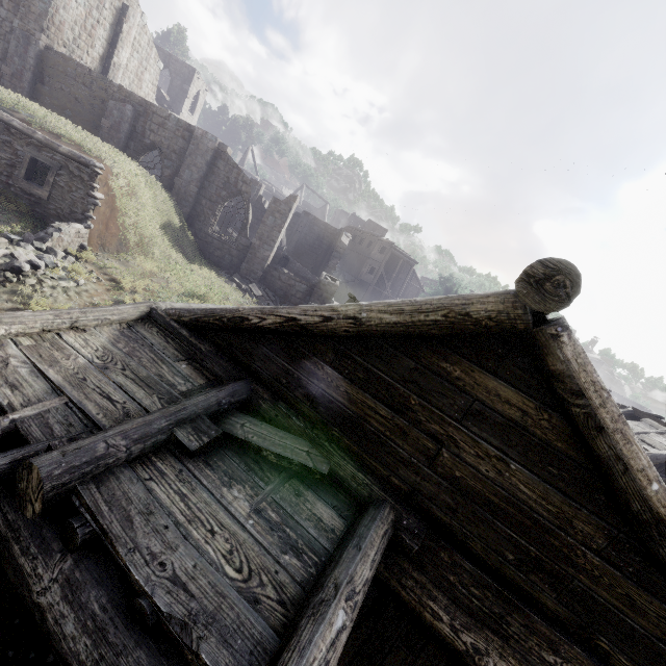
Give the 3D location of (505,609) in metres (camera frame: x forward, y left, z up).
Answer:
(3.18, -1.65, -2.64)

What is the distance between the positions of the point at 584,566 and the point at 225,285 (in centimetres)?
1775

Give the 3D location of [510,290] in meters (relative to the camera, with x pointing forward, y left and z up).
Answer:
(2.97, -1.58, 0.38)

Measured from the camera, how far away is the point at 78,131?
14.0m

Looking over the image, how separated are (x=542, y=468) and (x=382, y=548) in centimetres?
166

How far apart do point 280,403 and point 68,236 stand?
1170 cm

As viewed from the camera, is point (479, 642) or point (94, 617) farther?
point (479, 642)

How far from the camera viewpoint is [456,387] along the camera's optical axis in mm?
3320

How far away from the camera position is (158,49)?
38562 mm

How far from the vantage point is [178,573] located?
7.75 feet

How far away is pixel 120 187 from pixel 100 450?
14.0 meters

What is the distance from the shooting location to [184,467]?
3162mm

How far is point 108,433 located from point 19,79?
25.6 metres

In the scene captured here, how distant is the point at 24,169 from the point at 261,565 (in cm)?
1578

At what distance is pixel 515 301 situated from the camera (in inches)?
112

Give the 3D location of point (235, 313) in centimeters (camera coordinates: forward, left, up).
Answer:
(445, 130, 26)

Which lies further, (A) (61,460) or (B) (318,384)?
(B) (318,384)

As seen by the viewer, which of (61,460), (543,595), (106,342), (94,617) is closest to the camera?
(94,617)

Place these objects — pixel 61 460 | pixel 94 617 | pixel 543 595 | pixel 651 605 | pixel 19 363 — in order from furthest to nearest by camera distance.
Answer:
pixel 19 363, pixel 543 595, pixel 651 605, pixel 61 460, pixel 94 617

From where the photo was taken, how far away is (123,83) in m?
24.4

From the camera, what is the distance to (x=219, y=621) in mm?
2211

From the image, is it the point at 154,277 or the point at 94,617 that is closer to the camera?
the point at 94,617

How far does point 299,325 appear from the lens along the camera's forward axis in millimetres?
3941
